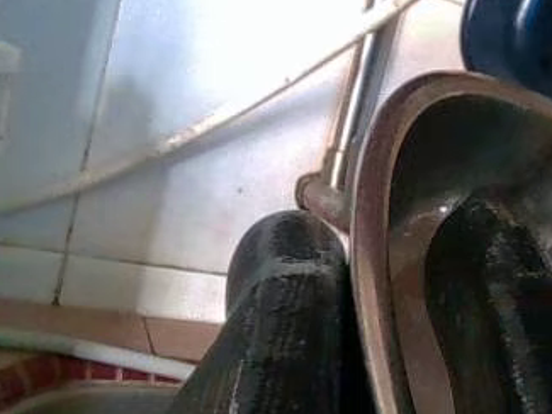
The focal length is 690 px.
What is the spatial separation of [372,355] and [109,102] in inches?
15.56

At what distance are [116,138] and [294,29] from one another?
138 millimetres

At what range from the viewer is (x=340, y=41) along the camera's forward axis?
0.406 meters

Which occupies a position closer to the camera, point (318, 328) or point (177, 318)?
point (318, 328)

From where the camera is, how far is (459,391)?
0.281ft

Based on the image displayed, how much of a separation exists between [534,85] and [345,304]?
46.5cm

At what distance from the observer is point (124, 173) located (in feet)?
1.492

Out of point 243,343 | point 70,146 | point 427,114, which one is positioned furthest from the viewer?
point 70,146

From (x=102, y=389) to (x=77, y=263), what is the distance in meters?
0.098

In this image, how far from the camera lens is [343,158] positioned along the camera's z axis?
1.487ft

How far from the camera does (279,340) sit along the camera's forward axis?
6.9 centimetres

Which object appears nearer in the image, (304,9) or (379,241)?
(379,241)

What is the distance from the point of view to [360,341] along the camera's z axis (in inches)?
2.94

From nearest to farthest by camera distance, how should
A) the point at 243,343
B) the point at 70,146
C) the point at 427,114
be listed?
the point at 243,343
the point at 427,114
the point at 70,146

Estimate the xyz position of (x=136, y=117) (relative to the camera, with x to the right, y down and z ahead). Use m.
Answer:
(-0.088, -0.057, 0.449)

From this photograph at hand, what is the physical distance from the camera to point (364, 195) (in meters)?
0.097

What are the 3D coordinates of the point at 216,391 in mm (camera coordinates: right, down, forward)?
(-5, 17, 65)

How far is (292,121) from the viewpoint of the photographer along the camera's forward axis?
481 millimetres

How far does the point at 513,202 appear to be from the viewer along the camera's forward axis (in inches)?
7.10

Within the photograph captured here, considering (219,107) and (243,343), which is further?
(219,107)

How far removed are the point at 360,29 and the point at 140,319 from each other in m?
0.242

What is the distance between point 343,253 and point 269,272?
0.013 metres

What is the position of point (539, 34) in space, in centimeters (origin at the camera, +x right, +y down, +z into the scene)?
(18.9, -12.4, 47.7)
